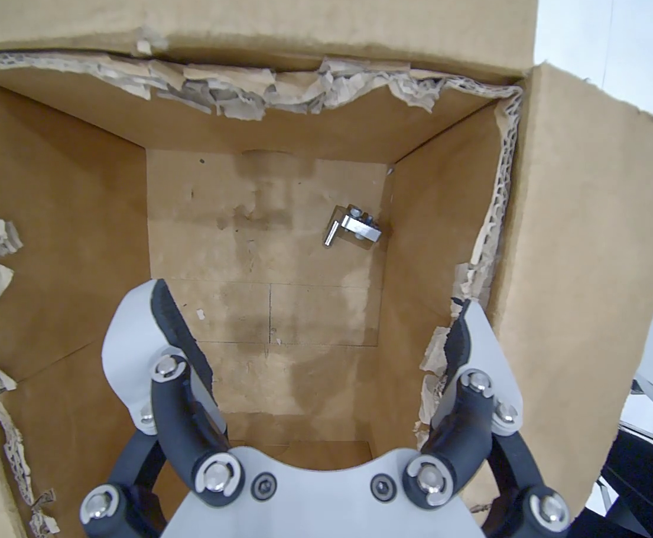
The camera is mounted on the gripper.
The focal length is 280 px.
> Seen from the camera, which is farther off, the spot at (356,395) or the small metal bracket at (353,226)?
spot at (356,395)
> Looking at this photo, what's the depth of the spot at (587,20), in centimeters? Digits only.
28.6
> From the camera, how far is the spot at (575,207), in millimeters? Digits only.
114
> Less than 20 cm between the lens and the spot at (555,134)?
yep
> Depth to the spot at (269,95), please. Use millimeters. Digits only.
115
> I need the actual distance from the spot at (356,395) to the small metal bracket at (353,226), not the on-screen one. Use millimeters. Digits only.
178
